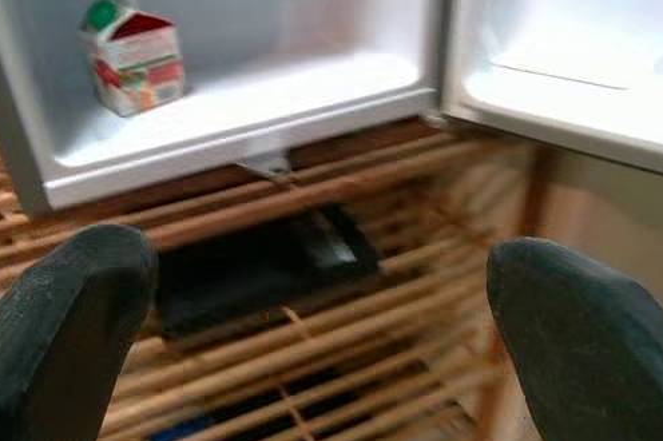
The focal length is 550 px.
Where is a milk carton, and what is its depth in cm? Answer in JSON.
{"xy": [135, 55], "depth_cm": 48.1}
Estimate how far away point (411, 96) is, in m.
0.519
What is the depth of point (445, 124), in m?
0.530
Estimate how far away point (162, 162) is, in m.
0.450
